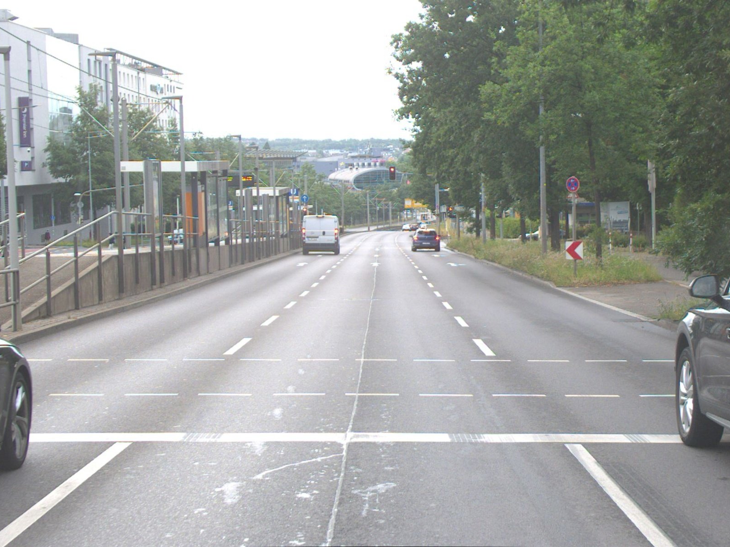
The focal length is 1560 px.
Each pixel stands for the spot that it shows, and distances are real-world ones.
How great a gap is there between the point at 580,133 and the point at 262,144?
90.0 feet

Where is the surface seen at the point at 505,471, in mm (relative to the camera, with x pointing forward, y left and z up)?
(10208, -920, -1287)

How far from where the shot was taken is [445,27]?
53.5m

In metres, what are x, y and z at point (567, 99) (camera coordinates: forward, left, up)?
(45.31, -5.89, 5.02)

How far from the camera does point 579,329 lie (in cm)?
2532

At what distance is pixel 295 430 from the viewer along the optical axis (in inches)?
487

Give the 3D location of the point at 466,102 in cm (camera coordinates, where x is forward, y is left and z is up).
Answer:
(5775, -373, 629)

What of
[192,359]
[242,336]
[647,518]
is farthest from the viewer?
[242,336]

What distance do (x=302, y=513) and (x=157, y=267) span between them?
2844cm

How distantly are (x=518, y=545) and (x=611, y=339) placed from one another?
15222 millimetres

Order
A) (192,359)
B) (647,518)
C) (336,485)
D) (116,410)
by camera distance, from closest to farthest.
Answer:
(647,518), (336,485), (116,410), (192,359)

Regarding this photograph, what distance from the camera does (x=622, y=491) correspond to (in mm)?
9472

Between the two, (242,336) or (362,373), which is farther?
(242,336)

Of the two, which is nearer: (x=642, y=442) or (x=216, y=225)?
(x=642, y=442)

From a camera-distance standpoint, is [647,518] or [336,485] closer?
[647,518]

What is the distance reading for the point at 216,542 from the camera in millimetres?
7877

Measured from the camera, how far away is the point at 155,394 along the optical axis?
49.1 ft

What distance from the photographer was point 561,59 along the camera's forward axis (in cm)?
4410

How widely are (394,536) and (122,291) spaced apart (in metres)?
24.6

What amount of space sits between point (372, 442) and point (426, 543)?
3.85 meters

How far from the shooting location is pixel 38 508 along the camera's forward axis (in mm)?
8775

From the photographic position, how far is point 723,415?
10.4 m

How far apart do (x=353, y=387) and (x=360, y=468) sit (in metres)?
5.37
